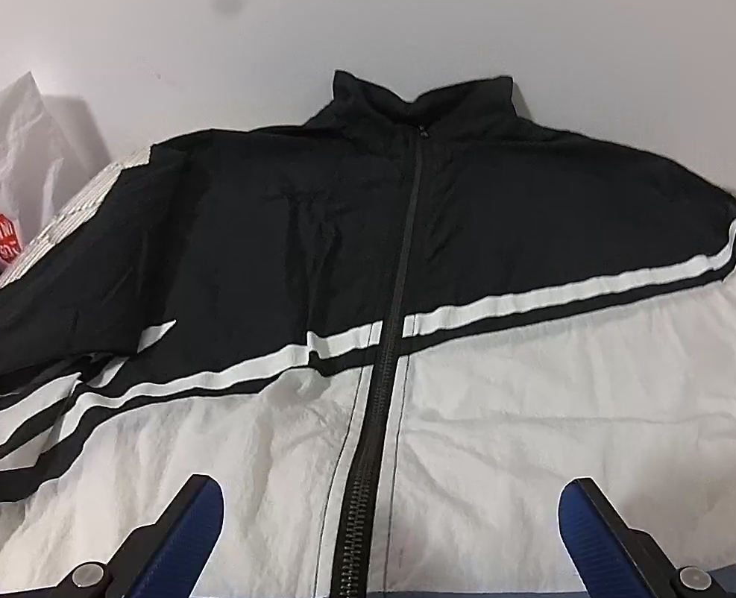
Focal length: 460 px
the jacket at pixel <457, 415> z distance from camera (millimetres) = 212
